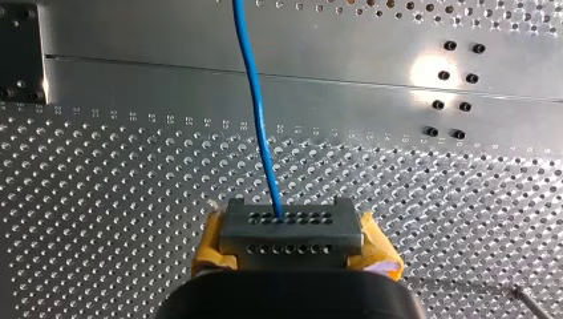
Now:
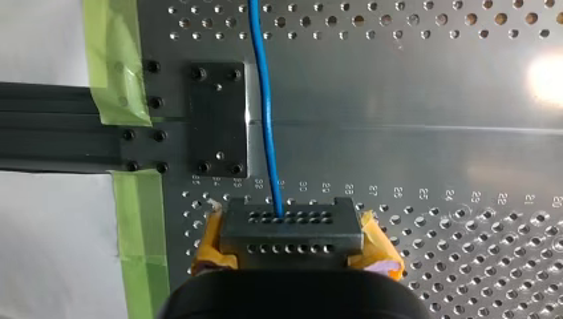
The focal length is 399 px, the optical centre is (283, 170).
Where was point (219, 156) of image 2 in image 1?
[20, 84]
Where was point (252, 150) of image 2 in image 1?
[49, 80]
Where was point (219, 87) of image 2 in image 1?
[16, 24]
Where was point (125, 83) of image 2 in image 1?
out of view
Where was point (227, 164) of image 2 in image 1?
[27, 91]
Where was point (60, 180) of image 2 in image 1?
out of view
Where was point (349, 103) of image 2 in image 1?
[127, 44]
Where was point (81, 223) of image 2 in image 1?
out of view
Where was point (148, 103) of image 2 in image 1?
out of view
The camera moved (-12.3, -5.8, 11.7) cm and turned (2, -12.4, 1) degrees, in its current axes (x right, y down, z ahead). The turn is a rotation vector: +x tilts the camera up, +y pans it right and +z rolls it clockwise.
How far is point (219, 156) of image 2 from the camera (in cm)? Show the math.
Match in image 1: (20, 84)
Lens distortion: small
With the camera's turn undone = (20, 84) rotated by (-2, 12.4, -1) degrees = (130, 110)
Disparity in x = 130 − 219 = -89 px
Pixels from centre = 130 − 283 = -153 px
Depth = (focal length × move right − pixels from centre × move ahead) ÷ disparity = (399 × (-12.3) − (-153) × 11.7) ÷ (-89) = (-4907.7 − (-1790.1)) ÷ (-89) = -3117.6 ÷ (-89) = 35.0 cm
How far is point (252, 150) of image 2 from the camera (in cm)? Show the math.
Match in image 1: (49, 80)
Lens distortion: small
With the camera's turn undone = (49, 80) rotated by (-2, 12.4, -1) degrees = (153, 105)
Disparity in x = 153 − 252 = -99 px
Pixels from centre = 153 − 283 = -130 px
Depth = (focal length × move right − pixels from centre × move ahead) ÷ disparity = (399 × (-12.3) − (-130) × 11.7) ÷ (-99) = (-4907.7 − (-1521)) ÷ (-99) = -3386.7 ÷ (-99) = 34.2 cm
